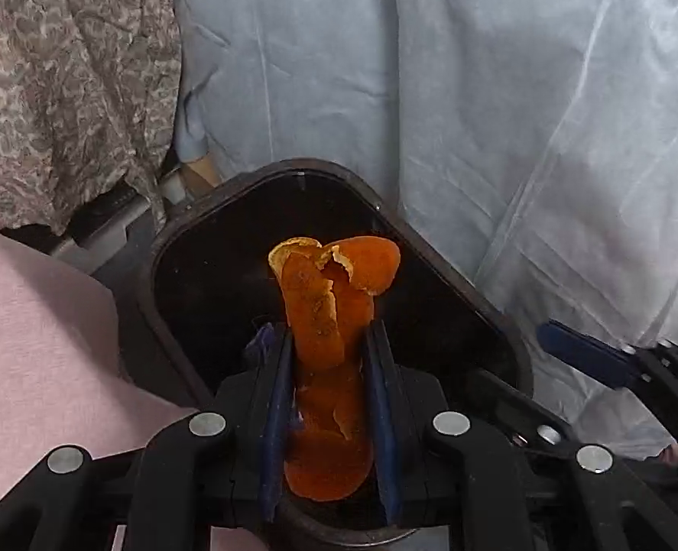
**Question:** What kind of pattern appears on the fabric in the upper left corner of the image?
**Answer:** The fabric bears a dense, mottled print of small motifs in brown and beige tones.

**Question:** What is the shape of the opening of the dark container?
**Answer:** Rectangular with rounded corners.

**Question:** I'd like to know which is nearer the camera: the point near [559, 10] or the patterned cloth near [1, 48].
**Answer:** the point near [559, 10]

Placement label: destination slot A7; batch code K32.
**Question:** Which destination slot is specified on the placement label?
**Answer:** Slot A7.

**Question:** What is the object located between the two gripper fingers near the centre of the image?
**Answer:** It appears to be a piece of orange fruit peel.

